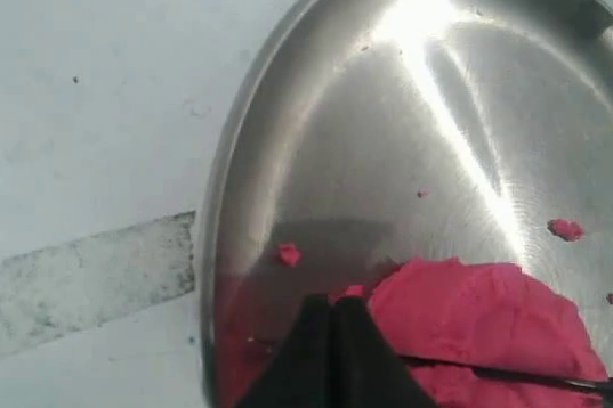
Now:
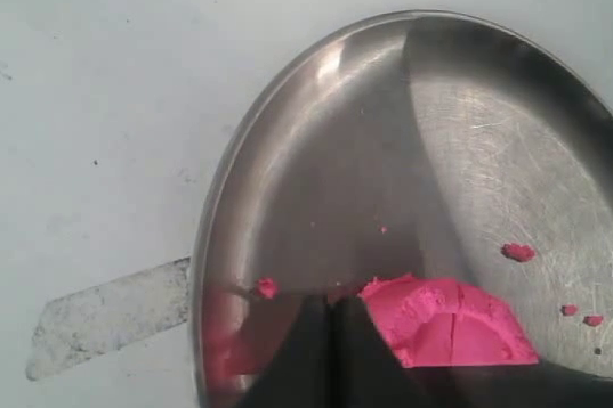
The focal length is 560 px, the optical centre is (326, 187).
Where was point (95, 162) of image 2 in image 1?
[75, 79]
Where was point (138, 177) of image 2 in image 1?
[132, 104]
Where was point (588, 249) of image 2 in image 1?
out of view
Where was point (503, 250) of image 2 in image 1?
[550, 225]
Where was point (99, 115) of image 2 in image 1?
[83, 19]
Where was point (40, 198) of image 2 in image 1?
[0, 120]
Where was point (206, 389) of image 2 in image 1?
[215, 381]
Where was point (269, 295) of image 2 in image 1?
[293, 264]
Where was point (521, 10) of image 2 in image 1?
out of view
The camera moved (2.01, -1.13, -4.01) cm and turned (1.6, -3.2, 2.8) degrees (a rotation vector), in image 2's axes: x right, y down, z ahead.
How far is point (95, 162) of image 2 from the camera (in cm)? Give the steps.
In image 1: (75, 79)
Lens distortion: small
Without the rotation = (75, 79) rotated by (-1.6, 3.2, -2.8) degrees = (108, 109)
Parallax in y = 109 − 162 = -53 px
Pixels from centre = 109 − 187 = -78 px
Depth = (focal length × move down − pixels from centre × move ahead) / parallax = (560 × (-1.13) − (-78) × (-4.01)) / (-53) = (-632.8 − 312.78) / (-53) = -945.58 / (-53) = 17.8 cm
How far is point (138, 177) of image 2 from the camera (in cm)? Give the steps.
In image 1: (132, 104)
Lens distortion: small
Without the rotation = (132, 104) rotated by (-1.6, 3.2, -2.8) degrees = (164, 130)
Parallax in y = 130 − 177 = -47 px
Pixels from centre = 130 − 187 = -57 px
Depth = (focal length × move down − pixels from centre × move ahead) / parallax = (560 × (-1.13) − (-57) × (-4.01)) / (-47) = (-632.8 − 228.57) / (-47) = -861.37 / (-47) = 18.3 cm
